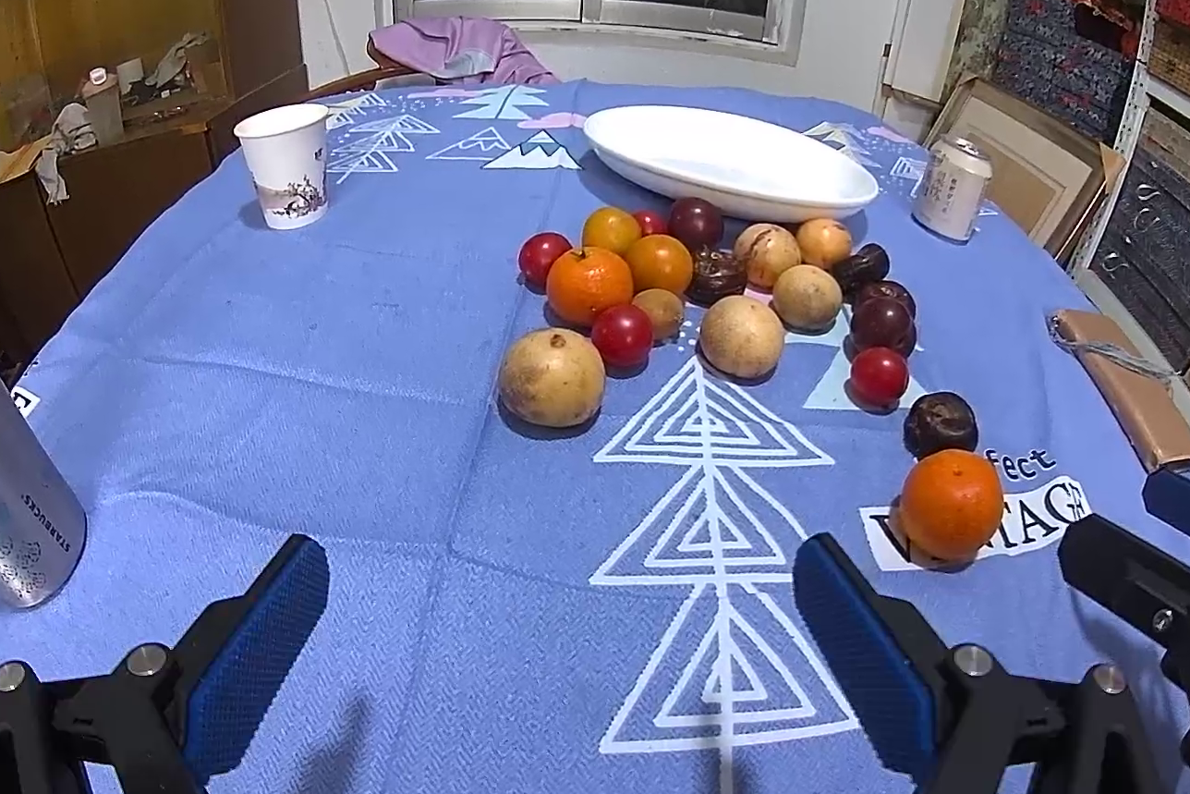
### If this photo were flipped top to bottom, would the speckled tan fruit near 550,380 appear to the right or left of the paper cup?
Right

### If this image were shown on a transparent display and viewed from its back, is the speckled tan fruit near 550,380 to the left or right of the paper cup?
Left

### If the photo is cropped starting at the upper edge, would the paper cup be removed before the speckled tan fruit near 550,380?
Yes

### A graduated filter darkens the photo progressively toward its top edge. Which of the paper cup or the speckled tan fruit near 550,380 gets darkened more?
The paper cup

